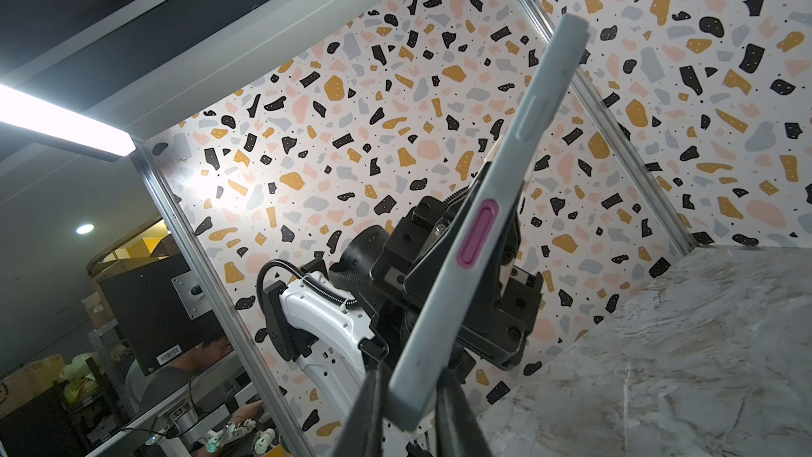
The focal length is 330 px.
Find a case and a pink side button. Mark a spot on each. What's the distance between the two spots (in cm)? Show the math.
Case: at (497, 190), depth ≈ 9.9 cm
Pink side button: at (477, 234), depth ≈ 9.5 cm
Gap across the image ≈ 1.4 cm
Depth gap = 9.9 - 9.5 = 0.4 cm
Distance = √(gap across the image² + depth gap²) = √(1.4² + 0.4²) = 1.5 cm
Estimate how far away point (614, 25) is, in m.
0.72
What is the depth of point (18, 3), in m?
1.54
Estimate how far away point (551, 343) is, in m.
0.81
